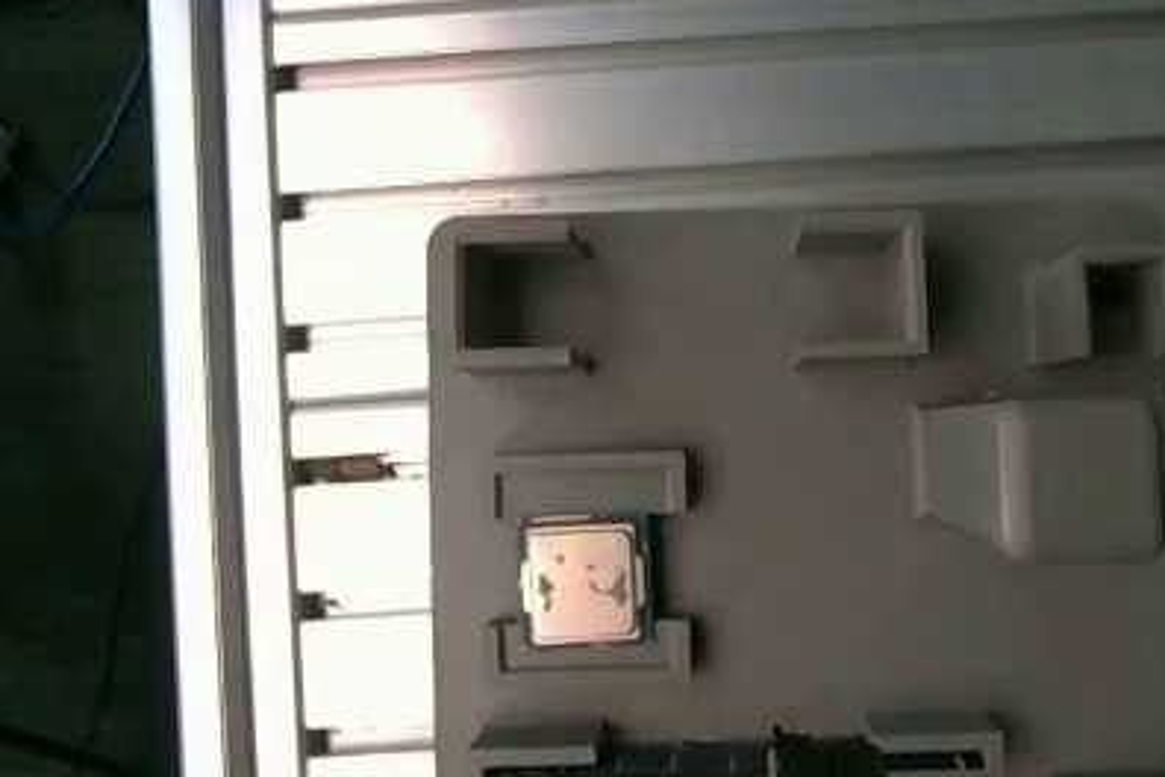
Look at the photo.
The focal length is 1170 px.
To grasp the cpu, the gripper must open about 3.4 cm.
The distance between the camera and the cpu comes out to 32.5 cm.
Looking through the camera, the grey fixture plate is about 34.1 cm away.
